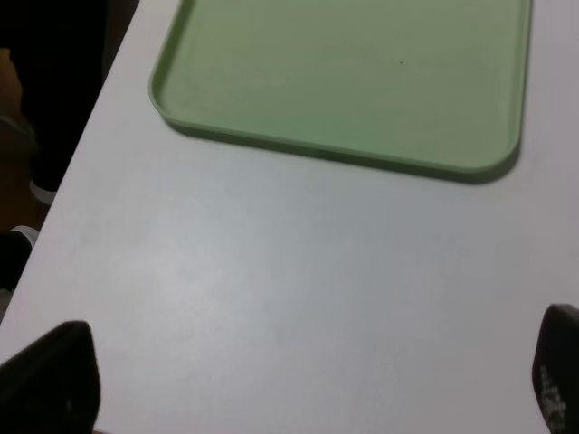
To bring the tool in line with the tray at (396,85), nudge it right.
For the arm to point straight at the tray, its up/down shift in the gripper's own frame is 0.010 m up.
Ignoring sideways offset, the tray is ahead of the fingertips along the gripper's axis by 0.302 m.
